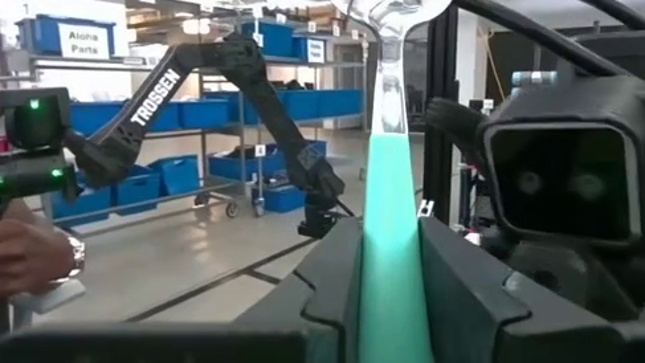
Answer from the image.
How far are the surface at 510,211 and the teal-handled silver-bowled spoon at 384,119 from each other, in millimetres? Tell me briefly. Looks like 72 millimetres.
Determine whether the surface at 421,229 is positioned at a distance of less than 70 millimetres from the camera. Nope
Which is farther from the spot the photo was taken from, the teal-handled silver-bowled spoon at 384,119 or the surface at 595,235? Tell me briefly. The surface at 595,235 sits farther back.
